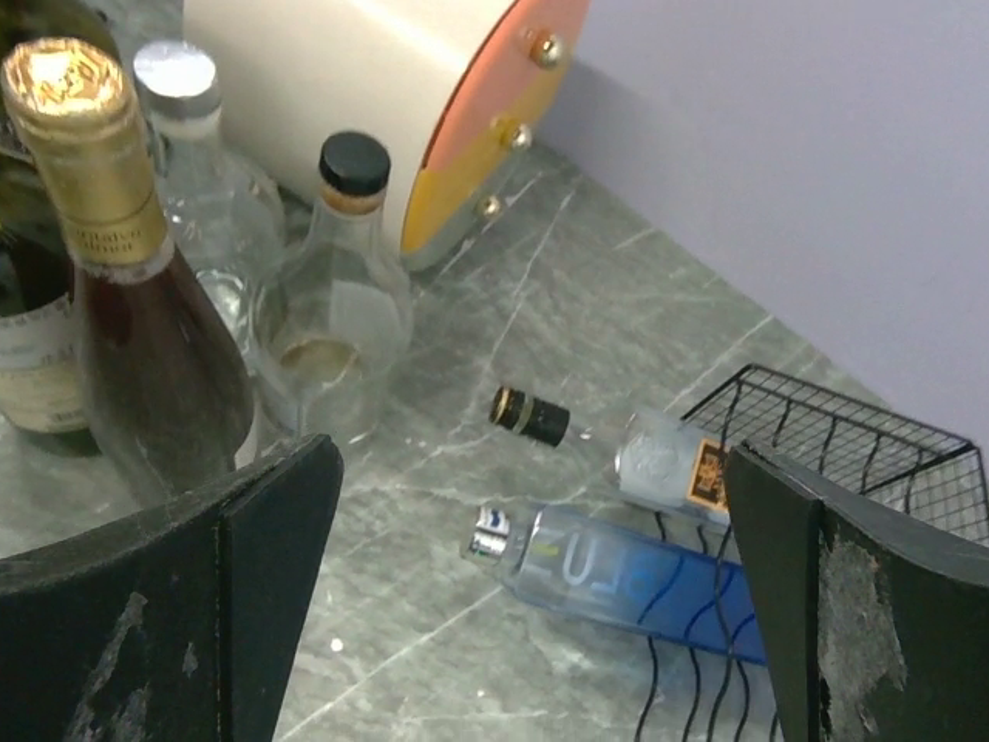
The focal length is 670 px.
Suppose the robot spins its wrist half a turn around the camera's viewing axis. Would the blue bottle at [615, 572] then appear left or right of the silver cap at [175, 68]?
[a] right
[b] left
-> b
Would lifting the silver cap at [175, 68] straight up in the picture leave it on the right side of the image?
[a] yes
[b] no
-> b
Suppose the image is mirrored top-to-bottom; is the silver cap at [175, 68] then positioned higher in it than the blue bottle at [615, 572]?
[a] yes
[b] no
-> b
